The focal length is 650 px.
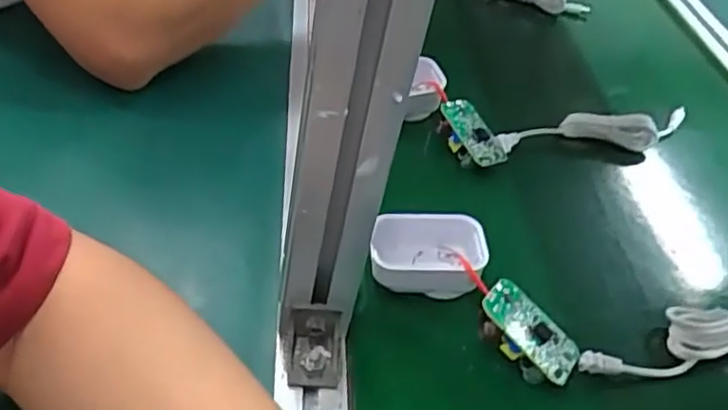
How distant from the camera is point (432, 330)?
0.415 meters

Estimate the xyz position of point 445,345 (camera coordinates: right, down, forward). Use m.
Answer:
(0.049, 0.086, 0.411)

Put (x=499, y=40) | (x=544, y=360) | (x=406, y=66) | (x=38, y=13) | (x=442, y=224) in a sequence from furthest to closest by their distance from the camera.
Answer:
(x=499, y=40), (x=38, y=13), (x=442, y=224), (x=544, y=360), (x=406, y=66)

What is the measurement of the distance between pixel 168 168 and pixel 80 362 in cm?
32.2

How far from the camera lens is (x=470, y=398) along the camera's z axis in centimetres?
39.7

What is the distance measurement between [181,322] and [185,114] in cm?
30.4

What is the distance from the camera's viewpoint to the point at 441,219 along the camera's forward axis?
43.0cm

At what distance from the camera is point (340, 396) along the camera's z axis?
0.362 meters

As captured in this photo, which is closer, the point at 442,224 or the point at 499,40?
the point at 442,224

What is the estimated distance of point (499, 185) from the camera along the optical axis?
553 millimetres

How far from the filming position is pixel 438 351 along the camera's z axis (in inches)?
16.07

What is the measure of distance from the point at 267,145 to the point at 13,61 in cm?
23.5

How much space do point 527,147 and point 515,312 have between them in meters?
0.211

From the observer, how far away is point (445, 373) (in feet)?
1.319

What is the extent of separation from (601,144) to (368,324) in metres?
0.293

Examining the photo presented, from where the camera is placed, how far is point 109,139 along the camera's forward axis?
1.769 ft

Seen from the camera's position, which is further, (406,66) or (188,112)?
(188,112)

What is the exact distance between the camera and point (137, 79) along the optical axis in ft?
1.725

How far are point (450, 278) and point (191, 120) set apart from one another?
0.262 m

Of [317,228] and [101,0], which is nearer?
[101,0]

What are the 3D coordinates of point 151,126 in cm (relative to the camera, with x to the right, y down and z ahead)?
(-18.2, -6.7, 53.5)

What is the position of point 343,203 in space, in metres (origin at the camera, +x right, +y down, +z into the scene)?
(-0.011, -0.001, 0.335)

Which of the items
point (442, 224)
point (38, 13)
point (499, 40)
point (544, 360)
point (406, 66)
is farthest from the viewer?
point (499, 40)
